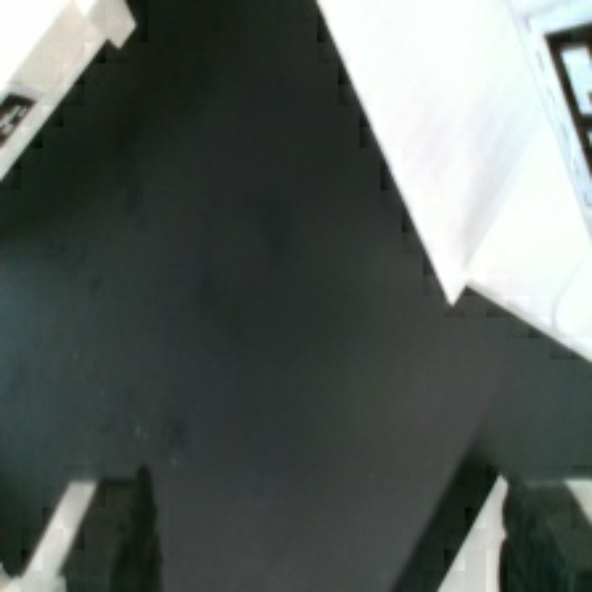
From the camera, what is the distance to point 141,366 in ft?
0.533

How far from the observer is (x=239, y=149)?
0.529ft

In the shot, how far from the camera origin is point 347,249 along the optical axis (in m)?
0.174

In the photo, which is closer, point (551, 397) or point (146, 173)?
point (146, 173)

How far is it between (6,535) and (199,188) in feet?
0.344

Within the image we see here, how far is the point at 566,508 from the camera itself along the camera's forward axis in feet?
0.245

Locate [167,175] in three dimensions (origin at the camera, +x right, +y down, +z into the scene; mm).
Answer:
(-50, -24, 157)

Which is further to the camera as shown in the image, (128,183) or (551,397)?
(551,397)

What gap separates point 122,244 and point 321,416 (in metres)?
0.088

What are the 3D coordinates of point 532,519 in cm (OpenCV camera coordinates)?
(4.2, 2.3, 7.5)

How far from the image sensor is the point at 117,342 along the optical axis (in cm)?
16.0

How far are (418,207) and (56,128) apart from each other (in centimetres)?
13.9

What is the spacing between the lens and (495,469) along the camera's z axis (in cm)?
20.0

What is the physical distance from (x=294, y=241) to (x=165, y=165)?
0.052 meters

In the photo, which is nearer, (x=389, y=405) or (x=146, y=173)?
(x=146, y=173)

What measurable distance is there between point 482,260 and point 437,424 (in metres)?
0.046

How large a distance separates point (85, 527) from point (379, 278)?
130 millimetres

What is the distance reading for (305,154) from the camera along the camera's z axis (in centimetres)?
16.6

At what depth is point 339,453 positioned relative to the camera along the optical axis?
18.3 cm

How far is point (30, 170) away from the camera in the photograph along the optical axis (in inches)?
5.82

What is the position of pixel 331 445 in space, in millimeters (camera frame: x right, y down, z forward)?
(14, 38, 182)
